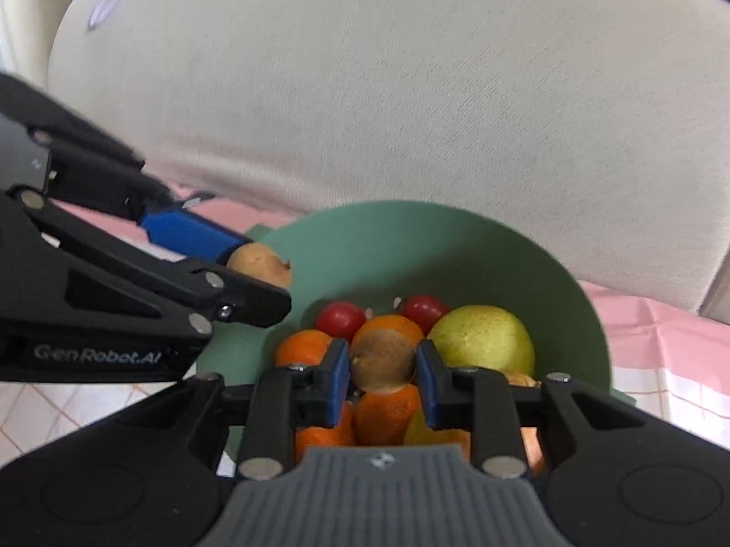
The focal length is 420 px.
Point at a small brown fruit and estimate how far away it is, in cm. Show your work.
Pixel: (382, 357)
Edges: (382, 329), (382, 392)
Apparent size = 392 − 329 = 63 px
Actual size ≈ 2.1 cm
Distance = focal length × actual size / apparent size = 420 × 2.1 / 63 = 14.0 cm
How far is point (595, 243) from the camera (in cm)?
33.2
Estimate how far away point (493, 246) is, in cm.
25.0
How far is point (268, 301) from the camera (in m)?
0.18
